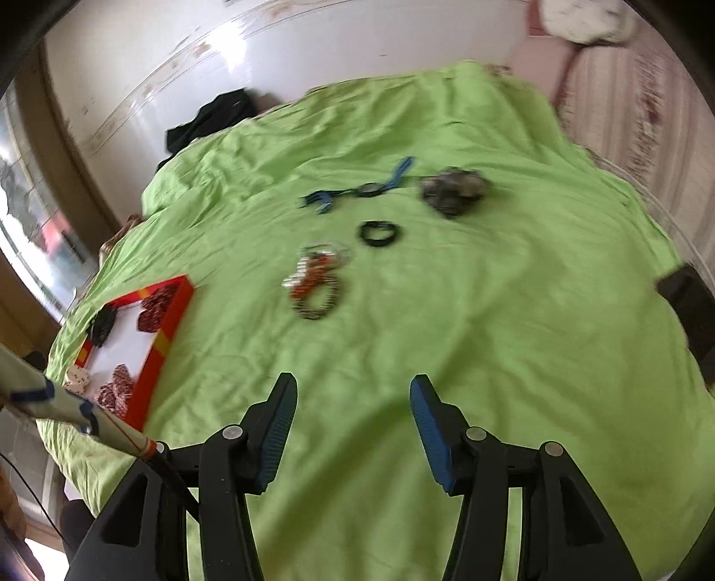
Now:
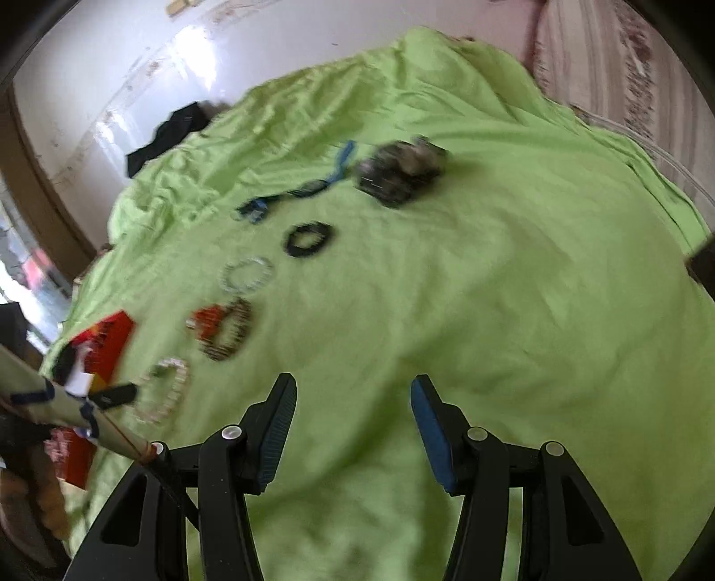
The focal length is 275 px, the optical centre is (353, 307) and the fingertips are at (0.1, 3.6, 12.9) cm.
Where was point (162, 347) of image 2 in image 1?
[243, 307]
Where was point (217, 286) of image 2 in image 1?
[297, 261]
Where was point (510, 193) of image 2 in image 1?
[533, 219]
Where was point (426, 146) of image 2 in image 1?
[478, 177]
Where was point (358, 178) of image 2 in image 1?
[420, 192]
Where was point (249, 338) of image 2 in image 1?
[342, 303]
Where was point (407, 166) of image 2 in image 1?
[464, 190]
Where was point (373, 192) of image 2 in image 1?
[435, 205]
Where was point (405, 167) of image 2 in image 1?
[462, 191]
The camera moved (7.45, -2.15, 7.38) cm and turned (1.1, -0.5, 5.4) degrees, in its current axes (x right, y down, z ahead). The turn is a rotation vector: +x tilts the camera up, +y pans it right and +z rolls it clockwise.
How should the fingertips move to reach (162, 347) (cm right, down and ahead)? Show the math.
Same point in image 1: (243, 307)
Lens distortion: too large to triangulate
Depth ≈ 23.8 cm
Right of the camera ≈ -20.2 cm
Down from the camera ≈ 4.2 cm
Offset = (right, down, depth) - fingertips = (-20.2, 4.2, 23.8) - (0.1, 3.6, 12.9) = (-20.3, 0.6, 10.9) cm
If I closed now, would that point be between the fingertips? no
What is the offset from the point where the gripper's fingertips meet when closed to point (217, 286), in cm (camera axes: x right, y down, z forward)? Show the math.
Same point in image 1: (297, 261)
Lens distortion: too large to triangulate
Depth ≈ 27.7 cm
Right of the camera ≈ -15.0 cm
Down from the camera ≈ -2.3 cm
Offset = (right, down, depth) - fingertips = (-15.0, -2.3, 27.7) - (0.1, 3.6, 12.9) = (-15.1, -5.9, 14.8) cm
If I closed now, would that point be between the fingertips? no
